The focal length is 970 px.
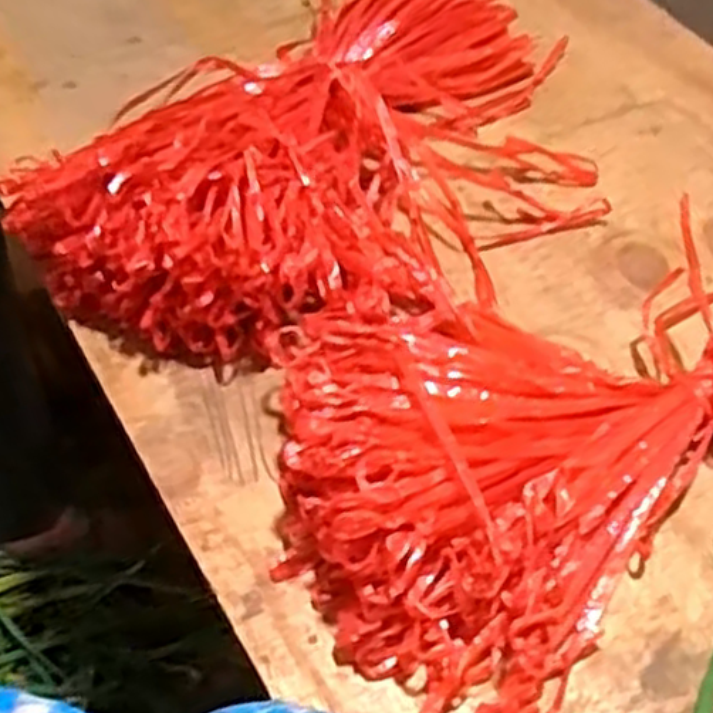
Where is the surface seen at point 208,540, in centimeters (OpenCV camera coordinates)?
(-6.5, 8.0, 42.3)

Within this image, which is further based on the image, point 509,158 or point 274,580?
point 509,158

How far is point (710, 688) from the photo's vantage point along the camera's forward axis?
0.386m

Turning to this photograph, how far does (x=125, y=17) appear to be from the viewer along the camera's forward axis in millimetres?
648

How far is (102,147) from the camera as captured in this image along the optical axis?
0.503 meters

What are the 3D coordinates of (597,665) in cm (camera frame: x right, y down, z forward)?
(9.8, 12.6, 39.3)

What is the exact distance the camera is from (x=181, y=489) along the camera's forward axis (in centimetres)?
43.9

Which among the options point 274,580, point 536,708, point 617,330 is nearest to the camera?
point 536,708

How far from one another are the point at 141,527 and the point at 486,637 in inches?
26.62

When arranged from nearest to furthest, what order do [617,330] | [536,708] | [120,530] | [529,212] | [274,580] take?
[536,708] < [274,580] < [617,330] < [529,212] < [120,530]

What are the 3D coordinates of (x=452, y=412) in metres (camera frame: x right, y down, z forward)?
(0.041, 0.024, 0.419)

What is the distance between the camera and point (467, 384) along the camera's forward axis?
0.437 m

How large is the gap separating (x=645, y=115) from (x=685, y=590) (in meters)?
0.325

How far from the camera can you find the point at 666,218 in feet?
1.814

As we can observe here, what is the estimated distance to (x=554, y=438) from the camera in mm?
420

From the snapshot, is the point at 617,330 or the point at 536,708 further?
the point at 617,330

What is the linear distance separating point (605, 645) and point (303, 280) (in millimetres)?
209

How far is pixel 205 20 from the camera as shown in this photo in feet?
2.186

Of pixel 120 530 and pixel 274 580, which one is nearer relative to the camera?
pixel 274 580

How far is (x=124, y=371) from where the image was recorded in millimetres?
482

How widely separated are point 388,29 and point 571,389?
27.5 cm

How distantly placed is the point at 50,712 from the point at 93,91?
434mm

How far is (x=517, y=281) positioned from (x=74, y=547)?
629 mm
